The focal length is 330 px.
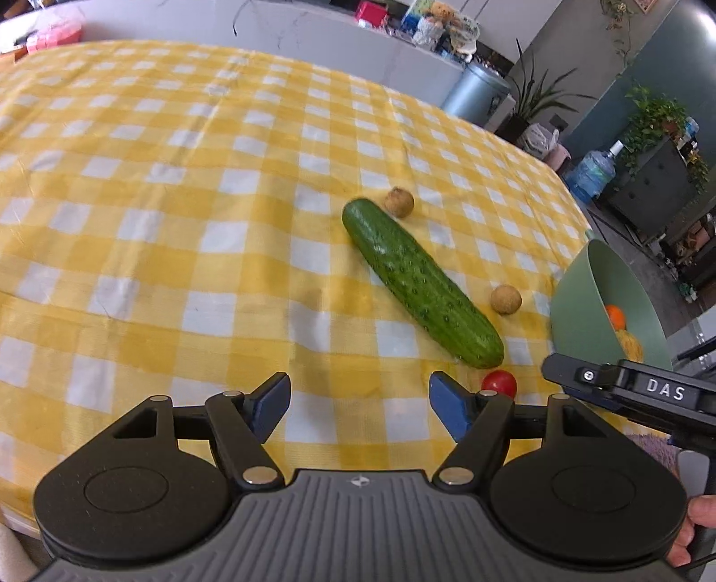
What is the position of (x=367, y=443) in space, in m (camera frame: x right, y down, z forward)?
(0.004, 0.082, 0.178)

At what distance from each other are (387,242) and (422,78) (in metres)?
1.650

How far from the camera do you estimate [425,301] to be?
0.216 m

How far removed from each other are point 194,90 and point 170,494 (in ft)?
1.289

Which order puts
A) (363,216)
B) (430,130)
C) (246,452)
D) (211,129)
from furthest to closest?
(430,130) > (211,129) > (363,216) > (246,452)

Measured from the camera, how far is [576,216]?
1.764 feet

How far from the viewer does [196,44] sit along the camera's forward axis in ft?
1.172

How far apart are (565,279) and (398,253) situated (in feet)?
0.618

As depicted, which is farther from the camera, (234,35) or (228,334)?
(234,35)

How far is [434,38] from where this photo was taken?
1335mm

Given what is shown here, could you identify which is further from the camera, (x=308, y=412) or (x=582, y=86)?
(x=582, y=86)

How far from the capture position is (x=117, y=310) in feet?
0.509

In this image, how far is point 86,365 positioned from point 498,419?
0.192 metres

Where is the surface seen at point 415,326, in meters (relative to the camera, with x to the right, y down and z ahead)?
(0.039, 0.020, 0.235)

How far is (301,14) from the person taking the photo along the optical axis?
3.587 ft

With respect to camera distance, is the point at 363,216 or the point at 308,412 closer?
the point at 308,412

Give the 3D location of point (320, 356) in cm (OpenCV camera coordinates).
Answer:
(-2.3, 3.4, 19.4)

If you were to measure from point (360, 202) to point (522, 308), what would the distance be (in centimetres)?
18.9

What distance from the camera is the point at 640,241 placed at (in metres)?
2.577

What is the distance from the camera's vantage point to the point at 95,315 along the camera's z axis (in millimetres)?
148

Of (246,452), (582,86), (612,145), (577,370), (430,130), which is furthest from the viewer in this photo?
(612,145)

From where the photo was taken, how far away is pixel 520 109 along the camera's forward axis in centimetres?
167.7

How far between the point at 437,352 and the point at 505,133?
6.769 feet
